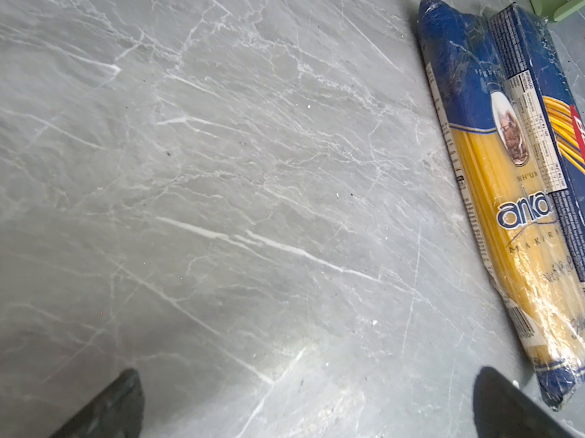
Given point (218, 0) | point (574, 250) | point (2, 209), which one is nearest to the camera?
point (2, 209)

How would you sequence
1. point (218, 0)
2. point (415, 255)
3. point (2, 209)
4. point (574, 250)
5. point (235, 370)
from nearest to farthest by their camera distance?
point (2, 209)
point (235, 370)
point (218, 0)
point (415, 255)
point (574, 250)

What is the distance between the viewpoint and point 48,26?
0.15m

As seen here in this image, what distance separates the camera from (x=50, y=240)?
0.13m

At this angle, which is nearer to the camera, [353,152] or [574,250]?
[353,152]

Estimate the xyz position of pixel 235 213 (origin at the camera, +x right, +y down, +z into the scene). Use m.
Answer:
(-0.027, -0.003, 0.168)

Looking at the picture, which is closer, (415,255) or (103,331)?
(103,331)

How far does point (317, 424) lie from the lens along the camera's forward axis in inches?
6.64

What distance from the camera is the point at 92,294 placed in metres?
0.14

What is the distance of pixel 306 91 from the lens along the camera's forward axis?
0.657 ft

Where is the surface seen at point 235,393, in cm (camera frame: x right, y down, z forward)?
(-2.4, 7.0, 15.5)

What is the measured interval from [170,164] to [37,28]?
7.4cm

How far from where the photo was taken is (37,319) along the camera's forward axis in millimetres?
129

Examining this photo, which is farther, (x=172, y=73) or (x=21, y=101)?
(x=172, y=73)

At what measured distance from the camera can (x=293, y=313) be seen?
0.17 meters

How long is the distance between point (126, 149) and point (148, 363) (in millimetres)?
84

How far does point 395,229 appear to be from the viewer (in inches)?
8.37

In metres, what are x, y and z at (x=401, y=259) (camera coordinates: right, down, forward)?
(0.068, 0.023, 0.211)

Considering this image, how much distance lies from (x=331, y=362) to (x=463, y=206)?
0.498ft

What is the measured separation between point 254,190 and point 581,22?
0.55 m

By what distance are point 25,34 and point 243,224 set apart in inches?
4.58

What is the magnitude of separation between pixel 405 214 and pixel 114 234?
16.5 cm

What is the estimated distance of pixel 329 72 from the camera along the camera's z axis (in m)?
0.21
